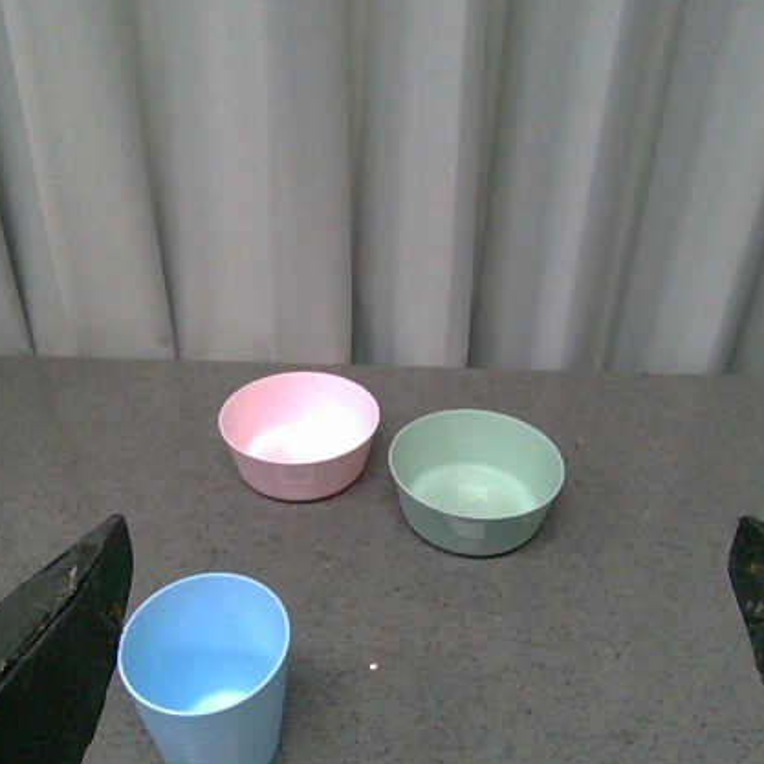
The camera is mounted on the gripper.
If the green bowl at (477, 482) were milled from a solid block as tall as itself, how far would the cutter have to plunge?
0.041 metres.
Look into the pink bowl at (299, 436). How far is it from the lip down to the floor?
0.042 metres.
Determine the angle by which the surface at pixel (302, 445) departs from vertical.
81 deg.
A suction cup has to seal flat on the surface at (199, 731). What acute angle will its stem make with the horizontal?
5 deg.
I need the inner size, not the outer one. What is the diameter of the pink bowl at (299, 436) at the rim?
0.113 metres.
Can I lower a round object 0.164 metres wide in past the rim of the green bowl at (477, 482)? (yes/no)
No.
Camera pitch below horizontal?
31 deg.
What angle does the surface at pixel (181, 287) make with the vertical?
2 deg.
